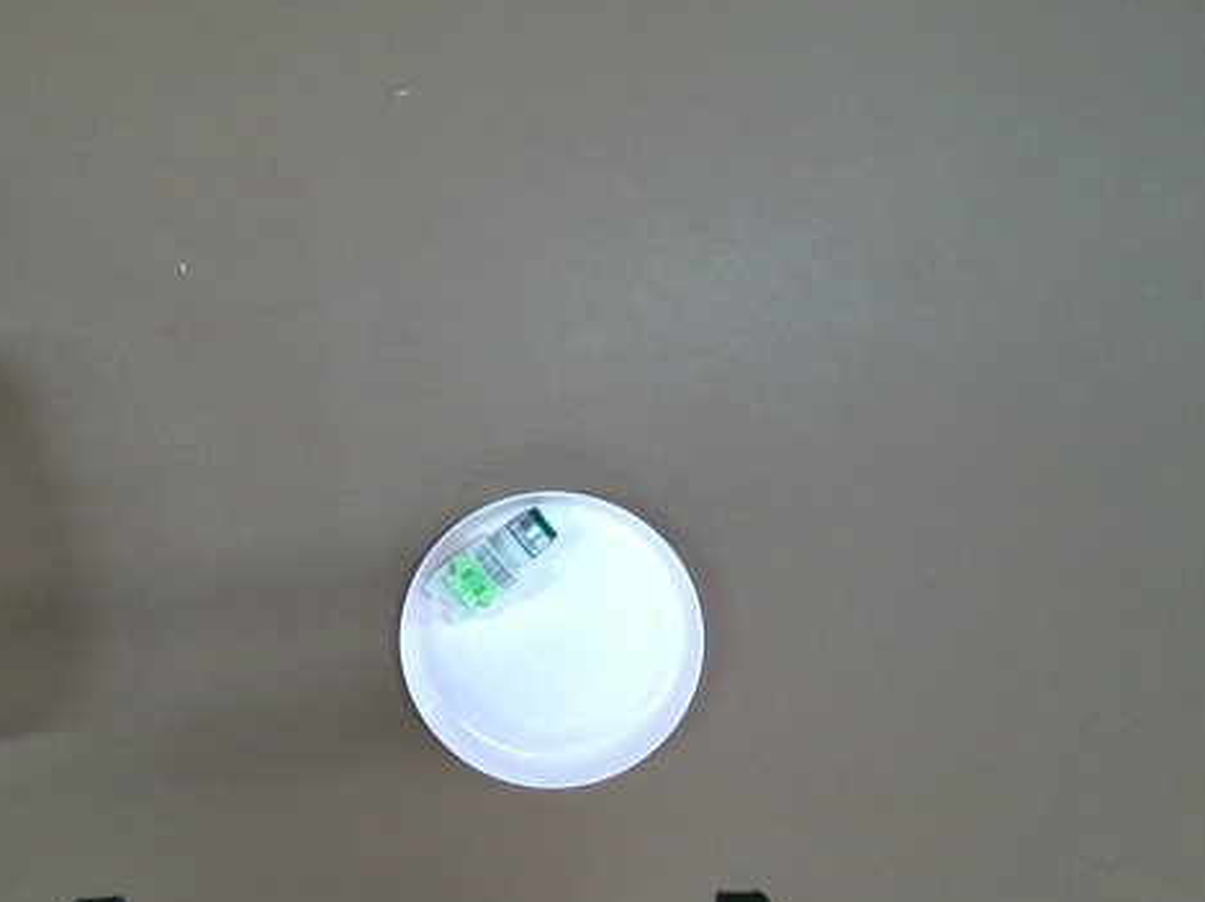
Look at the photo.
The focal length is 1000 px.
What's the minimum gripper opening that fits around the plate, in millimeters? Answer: 183 millimeters
